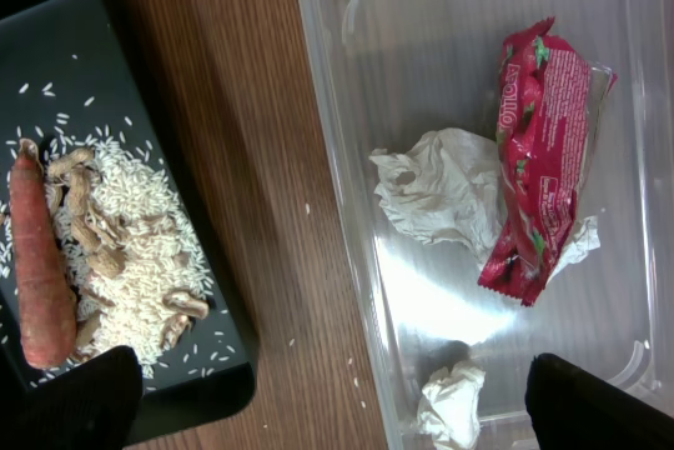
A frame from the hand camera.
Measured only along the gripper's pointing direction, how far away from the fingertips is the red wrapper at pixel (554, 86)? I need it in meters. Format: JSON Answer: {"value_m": 0.133}
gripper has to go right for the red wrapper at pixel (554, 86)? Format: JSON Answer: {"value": true}
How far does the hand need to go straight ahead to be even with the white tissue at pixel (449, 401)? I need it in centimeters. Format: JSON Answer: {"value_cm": 9.8}
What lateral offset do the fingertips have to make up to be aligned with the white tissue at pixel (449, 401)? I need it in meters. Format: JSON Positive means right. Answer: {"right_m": 0.068}
